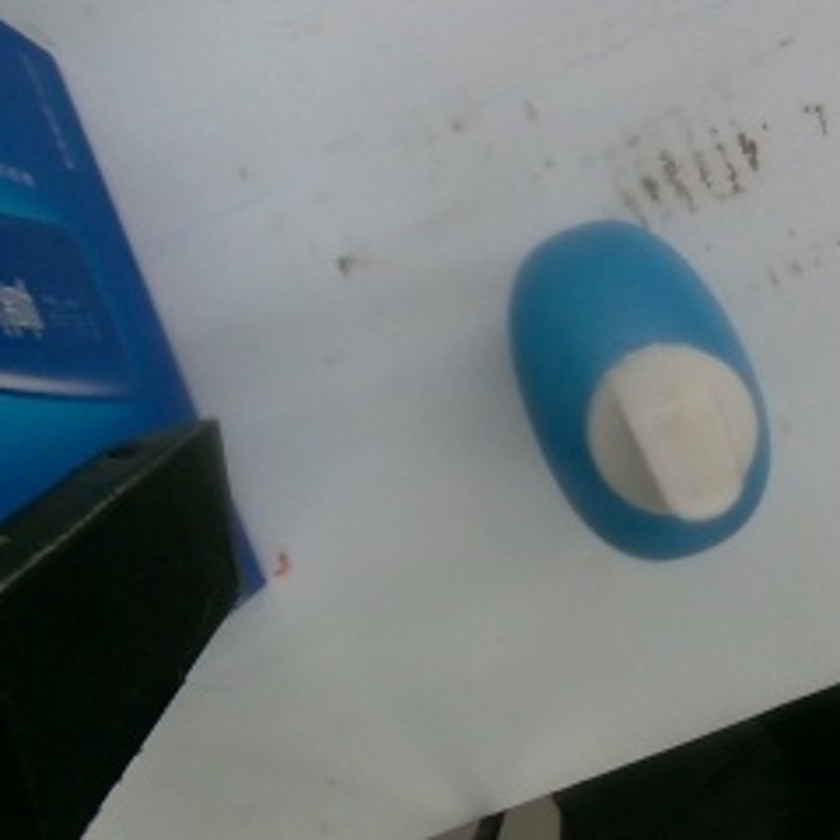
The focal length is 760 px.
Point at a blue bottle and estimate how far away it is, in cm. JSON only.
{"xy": [642, 400], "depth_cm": 14.2}
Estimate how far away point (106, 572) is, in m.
0.071
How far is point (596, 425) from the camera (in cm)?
14.9
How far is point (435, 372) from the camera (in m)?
0.333
